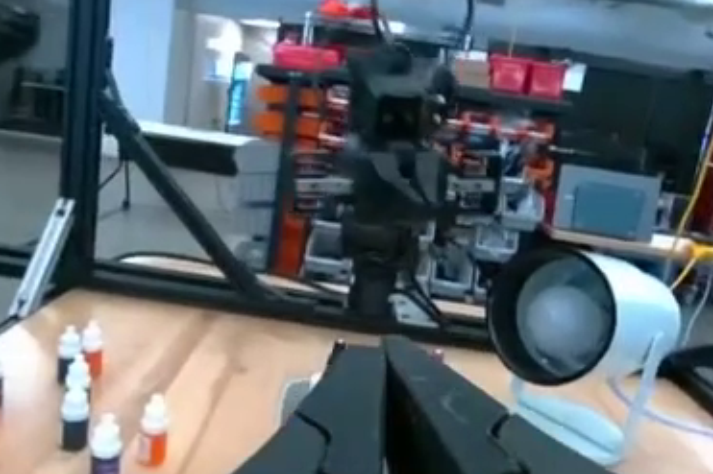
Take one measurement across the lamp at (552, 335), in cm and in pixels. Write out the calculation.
Real size ≈ 14.3 cm
Opposite edges: (486, 305), (654, 382)
Size in the image = √((654 − 486)² + (382 − 305)²) = 185 px
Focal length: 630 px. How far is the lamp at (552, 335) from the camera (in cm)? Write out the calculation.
Depth = focal length × real size ÷ size in the image = 630 × 14.3 ÷ 185 = 48.7 cm
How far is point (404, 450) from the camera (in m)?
0.083
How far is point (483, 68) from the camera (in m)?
2.203
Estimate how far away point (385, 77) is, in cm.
55.8
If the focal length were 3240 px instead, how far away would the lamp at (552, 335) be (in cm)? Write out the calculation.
Depth = focal length × real size ÷ size in the image = 3240 × 14.3 ÷ 185 = 250.4 cm
